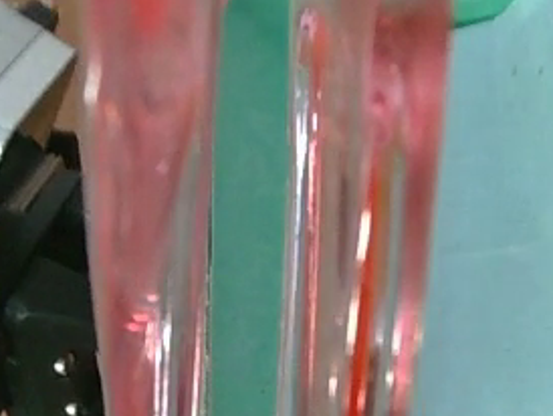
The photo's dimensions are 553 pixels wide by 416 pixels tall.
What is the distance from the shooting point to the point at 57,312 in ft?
0.669

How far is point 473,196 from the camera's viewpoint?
0.220 metres

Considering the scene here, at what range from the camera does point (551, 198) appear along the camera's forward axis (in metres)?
0.200

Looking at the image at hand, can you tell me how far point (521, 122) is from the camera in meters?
0.213

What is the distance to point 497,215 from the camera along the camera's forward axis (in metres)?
0.213

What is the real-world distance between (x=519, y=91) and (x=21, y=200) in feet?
0.462

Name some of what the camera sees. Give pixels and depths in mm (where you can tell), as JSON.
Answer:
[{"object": "sunglasses", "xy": [142, 330]}, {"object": "light blue cloth", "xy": [505, 287], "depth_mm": 206}]

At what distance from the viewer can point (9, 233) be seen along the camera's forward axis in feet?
0.719

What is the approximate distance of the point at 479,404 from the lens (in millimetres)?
204

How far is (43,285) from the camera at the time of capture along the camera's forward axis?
0.684 ft

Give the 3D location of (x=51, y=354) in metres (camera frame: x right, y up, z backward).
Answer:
(-0.062, -0.040, -0.209)

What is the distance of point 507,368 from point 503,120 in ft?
0.217

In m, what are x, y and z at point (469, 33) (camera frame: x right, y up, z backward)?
(0.053, 0.048, -0.233)

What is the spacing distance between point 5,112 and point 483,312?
129mm
